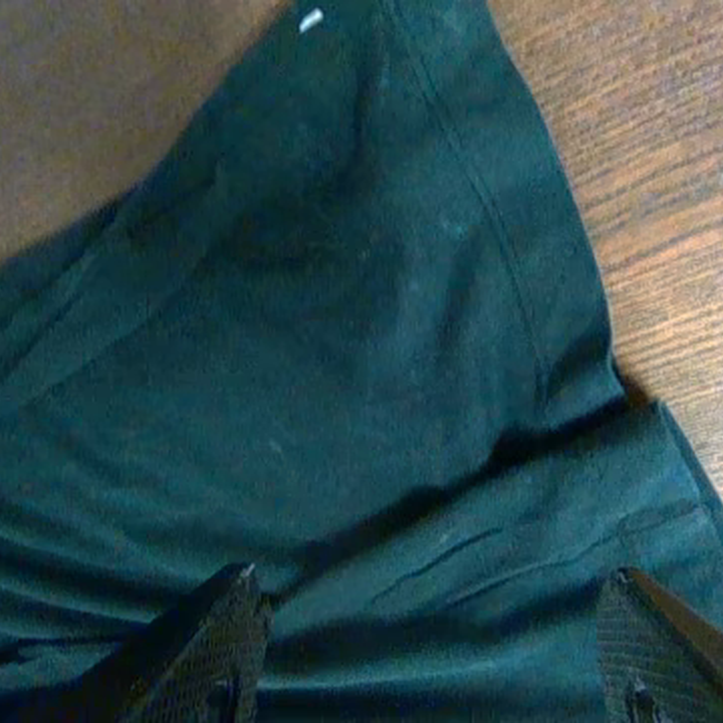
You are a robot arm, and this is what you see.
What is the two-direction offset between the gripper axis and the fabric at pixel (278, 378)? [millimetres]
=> left by 52 millimetres, then down by 26 millimetres
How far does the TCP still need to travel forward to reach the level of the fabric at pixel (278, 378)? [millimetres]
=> 125 millimetres
